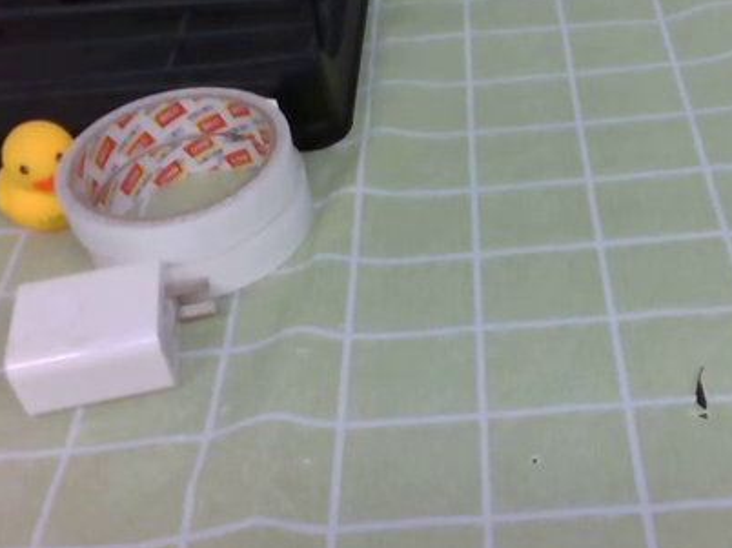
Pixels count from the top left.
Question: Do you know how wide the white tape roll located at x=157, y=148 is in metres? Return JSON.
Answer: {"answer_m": 0.088}

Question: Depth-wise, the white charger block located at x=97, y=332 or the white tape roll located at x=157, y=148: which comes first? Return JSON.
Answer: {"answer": "white charger block"}

